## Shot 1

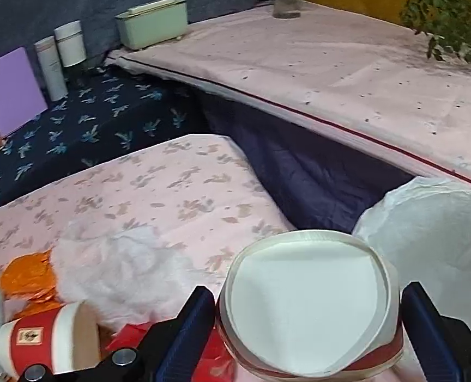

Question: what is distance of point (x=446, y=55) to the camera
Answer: 67cm.

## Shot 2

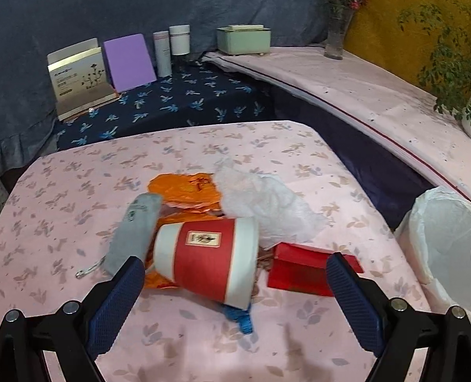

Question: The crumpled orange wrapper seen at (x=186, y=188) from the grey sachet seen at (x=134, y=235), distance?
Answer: 9cm.

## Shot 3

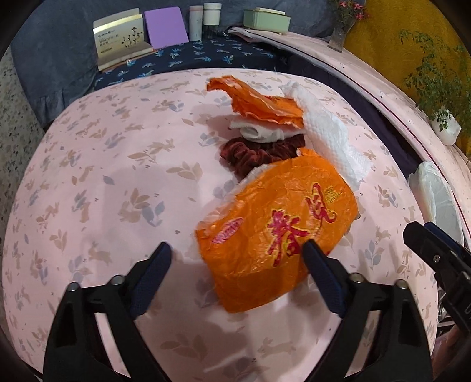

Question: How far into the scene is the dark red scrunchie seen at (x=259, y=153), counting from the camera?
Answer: 16cm.

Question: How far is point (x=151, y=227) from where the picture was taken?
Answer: 14cm.

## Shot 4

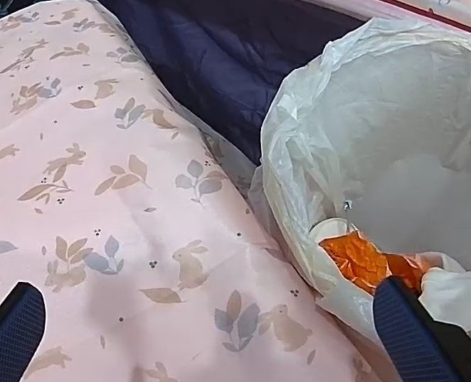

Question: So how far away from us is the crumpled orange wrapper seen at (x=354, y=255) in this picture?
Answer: 35cm.

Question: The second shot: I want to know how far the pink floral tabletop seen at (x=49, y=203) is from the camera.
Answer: 33cm.

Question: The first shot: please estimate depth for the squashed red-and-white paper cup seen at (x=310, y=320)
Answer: 9cm.

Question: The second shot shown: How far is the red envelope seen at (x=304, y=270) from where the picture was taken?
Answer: 21cm.

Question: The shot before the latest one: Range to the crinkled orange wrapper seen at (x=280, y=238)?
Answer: 11cm.

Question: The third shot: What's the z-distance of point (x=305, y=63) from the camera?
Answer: 56cm.

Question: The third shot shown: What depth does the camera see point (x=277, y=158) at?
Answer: 16cm.

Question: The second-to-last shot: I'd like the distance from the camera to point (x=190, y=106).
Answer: 23cm.

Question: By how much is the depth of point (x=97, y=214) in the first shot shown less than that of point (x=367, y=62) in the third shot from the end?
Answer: 55cm.

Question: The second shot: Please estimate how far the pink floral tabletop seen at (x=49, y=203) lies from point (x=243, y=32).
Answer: 83cm.

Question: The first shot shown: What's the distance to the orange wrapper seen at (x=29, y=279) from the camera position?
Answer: 29cm.

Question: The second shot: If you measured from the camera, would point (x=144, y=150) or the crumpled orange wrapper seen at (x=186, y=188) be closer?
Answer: The crumpled orange wrapper seen at (x=186, y=188).

